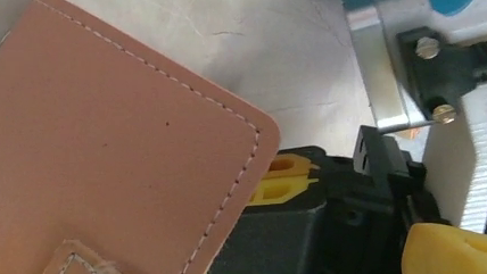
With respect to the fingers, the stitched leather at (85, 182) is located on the left.
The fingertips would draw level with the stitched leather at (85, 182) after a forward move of 0.7 centimetres.
